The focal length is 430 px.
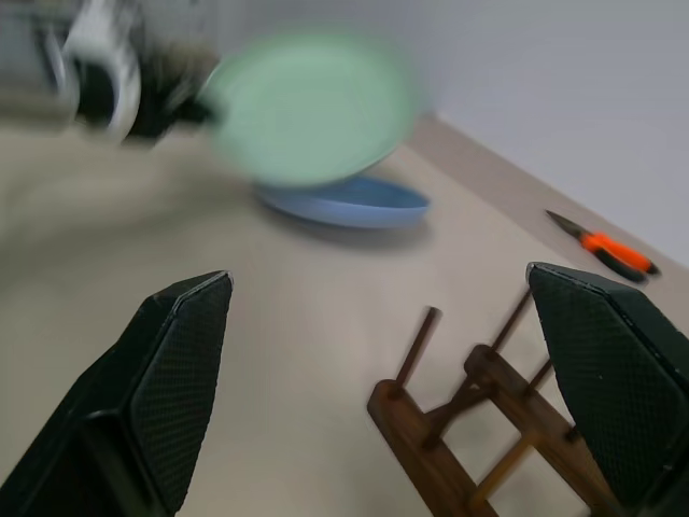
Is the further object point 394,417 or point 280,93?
point 280,93

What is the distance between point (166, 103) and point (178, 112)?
0.016 m

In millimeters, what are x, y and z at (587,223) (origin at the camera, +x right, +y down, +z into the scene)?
(359, -50, 609)

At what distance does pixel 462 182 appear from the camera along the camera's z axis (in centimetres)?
61.8

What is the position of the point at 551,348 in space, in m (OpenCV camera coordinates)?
(0.046, 0.020, 0.091)

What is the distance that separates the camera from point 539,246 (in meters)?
0.514

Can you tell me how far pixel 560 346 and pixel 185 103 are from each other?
347 mm

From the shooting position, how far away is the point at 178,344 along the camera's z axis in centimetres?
7.0

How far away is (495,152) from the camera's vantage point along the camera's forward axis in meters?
0.771

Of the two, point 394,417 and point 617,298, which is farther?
point 394,417

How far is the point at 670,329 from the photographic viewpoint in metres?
0.066

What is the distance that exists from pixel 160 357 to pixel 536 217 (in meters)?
0.605

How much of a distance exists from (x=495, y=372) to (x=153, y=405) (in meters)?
0.276

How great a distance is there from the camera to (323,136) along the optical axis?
0.424 m

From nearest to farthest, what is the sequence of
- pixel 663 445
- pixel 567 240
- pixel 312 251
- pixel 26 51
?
1. pixel 663 445
2. pixel 26 51
3. pixel 312 251
4. pixel 567 240

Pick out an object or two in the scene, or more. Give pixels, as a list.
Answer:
- blue plate (341,200)

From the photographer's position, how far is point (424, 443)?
245 mm

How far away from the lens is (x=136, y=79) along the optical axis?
295mm
